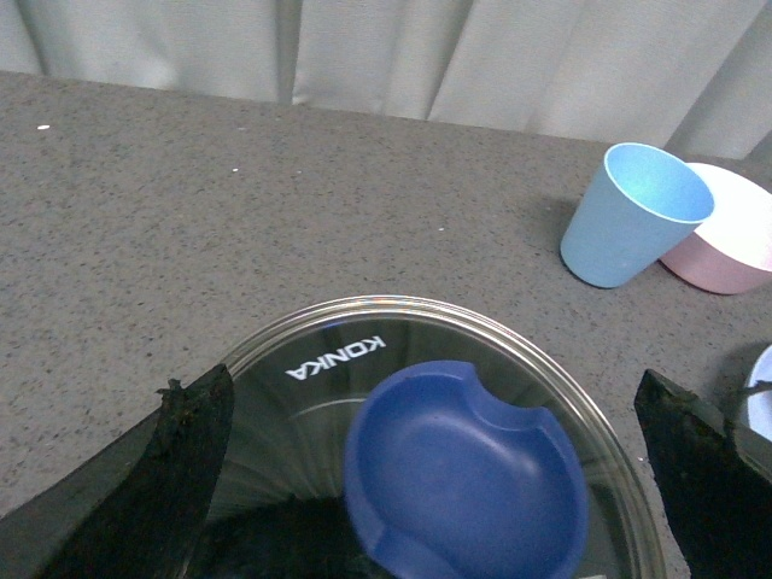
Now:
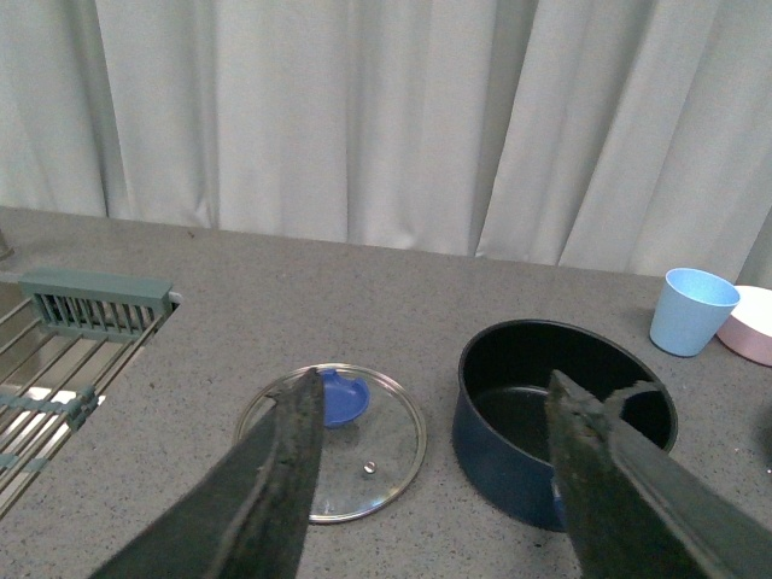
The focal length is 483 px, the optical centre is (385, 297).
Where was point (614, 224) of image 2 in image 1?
[520, 52]
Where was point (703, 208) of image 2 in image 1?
[658, 26]
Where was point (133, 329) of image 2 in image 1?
out of view
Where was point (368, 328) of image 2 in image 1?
[43, 282]
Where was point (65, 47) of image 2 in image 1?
out of view
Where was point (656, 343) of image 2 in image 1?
[569, 265]
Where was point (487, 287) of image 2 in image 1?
[307, 167]
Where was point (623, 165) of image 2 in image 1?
out of view
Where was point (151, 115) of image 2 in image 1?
out of view
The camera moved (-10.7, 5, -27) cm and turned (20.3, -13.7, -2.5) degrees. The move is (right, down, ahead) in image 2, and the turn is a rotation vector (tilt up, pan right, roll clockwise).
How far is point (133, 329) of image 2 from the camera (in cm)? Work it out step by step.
Same point in image 1: out of view, so can't triangulate
Depth by eye ≈ 63.8 cm
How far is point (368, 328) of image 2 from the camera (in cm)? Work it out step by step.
Same point in image 1: (43, 282)
Lens distortion: small
With the camera's turn undone = (43, 282) rotated by (-20.3, 13.7, 2.5) degrees = (181, 438)
Parallax in x = 181 − 368 = -187 px
Pixels from centre = 181 − 385 = -204 px
Depth = (focal length × move right − pixels from centre × move ahead) ÷ parallax = (483 × (-10.7) − (-204) × (-27)) ÷ (-187) = (-5168.1 − 5508) ÷ (-187) = -10676.1 ÷ (-187) = 57.1 cm
